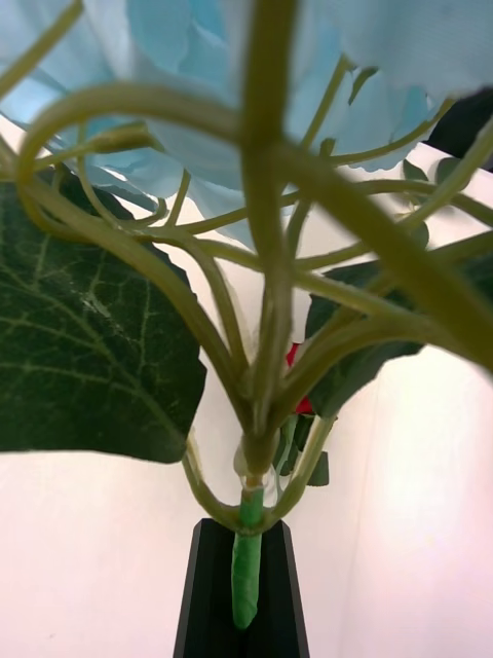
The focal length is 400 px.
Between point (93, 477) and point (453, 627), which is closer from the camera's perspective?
point (93, 477)

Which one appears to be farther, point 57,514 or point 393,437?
point 393,437

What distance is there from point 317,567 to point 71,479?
0.26 metres

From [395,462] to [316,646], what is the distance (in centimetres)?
20.0

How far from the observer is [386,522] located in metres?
0.43

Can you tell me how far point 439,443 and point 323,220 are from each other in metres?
0.29

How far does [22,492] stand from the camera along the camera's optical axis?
0.33 meters

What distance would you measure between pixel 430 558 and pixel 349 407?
0.20 m

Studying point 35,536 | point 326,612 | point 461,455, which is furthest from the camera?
point 461,455

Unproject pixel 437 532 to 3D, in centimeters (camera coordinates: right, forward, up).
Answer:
(21.8, 45.1, -23.0)

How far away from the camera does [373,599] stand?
42.1cm

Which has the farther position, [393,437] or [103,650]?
[393,437]

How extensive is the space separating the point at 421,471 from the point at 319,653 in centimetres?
21.3

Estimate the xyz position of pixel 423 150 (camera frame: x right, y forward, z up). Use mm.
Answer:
(219, 487, 218)

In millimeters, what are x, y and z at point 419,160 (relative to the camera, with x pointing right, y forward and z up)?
(211, 482, 203)

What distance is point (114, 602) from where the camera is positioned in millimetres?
346

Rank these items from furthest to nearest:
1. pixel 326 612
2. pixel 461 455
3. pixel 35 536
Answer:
pixel 461 455, pixel 326 612, pixel 35 536

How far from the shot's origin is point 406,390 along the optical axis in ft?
1.49

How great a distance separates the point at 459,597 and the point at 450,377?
0.820 feet

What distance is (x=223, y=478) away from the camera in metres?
0.38

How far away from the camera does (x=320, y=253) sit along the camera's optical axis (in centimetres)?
43.3

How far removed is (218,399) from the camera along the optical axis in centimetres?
38.7

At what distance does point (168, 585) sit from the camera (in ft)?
1.18
